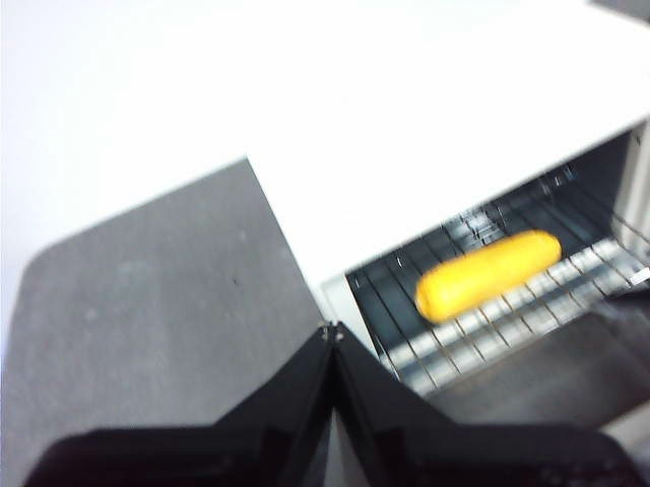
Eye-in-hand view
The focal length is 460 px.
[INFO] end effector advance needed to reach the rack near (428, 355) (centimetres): 26.7
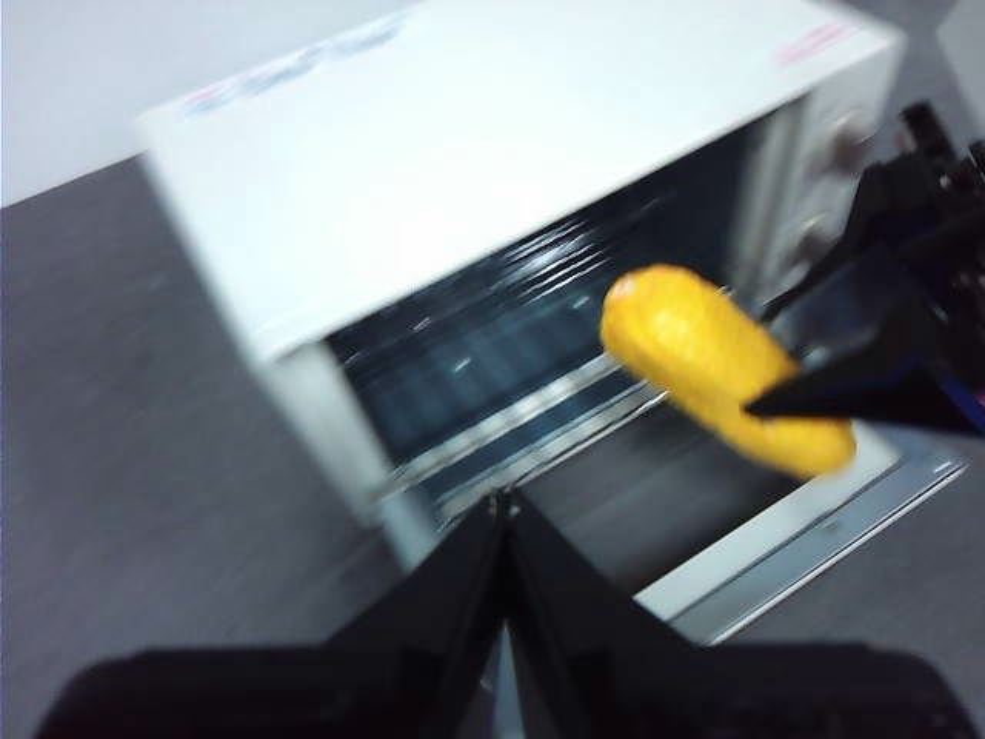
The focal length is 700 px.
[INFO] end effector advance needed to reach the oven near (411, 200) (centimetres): 22.5
